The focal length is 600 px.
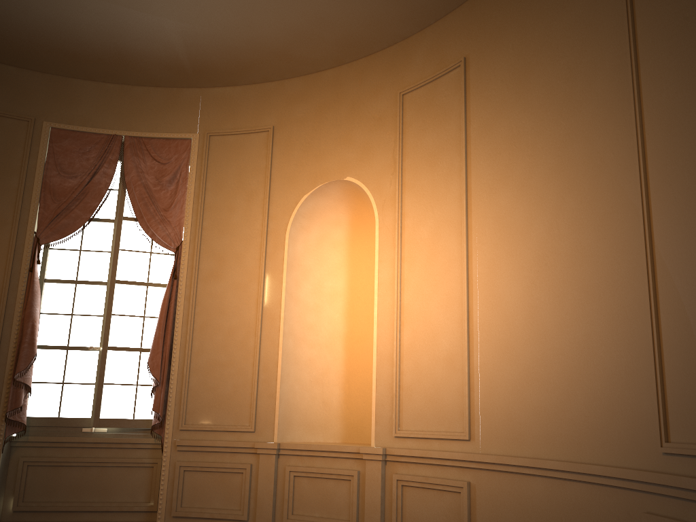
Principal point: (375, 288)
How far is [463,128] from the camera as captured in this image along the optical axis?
443 cm

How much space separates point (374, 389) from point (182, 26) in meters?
3.39

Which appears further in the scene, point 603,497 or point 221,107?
point 221,107

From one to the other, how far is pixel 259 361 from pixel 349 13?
297cm

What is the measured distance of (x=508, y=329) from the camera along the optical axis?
3826mm

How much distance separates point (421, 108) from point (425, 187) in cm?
69

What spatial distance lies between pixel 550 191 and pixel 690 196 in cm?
116

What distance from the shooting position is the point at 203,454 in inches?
204

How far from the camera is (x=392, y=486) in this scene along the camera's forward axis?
4.40 m

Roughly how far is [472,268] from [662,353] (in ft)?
5.54

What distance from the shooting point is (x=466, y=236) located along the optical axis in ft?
14.0

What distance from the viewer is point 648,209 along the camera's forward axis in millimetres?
2811

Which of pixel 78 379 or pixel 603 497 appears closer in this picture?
pixel 603 497

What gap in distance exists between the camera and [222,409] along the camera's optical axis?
5221 mm

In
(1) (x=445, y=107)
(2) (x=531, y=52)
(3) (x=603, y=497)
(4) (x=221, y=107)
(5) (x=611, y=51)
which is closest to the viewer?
(3) (x=603, y=497)

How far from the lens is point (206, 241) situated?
5596 millimetres

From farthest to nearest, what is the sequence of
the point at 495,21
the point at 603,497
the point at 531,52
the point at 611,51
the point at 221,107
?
the point at 221,107
the point at 495,21
the point at 531,52
the point at 611,51
the point at 603,497

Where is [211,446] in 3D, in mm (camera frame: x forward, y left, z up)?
(5147, 1407, -1350)

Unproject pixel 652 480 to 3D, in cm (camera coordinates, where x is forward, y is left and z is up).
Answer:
(260, -120, -83)

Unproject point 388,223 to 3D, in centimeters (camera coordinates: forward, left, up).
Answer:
(488, -10, 53)

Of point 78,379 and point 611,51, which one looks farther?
point 78,379

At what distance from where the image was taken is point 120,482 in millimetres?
5359

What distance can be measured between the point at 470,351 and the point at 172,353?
278 centimetres
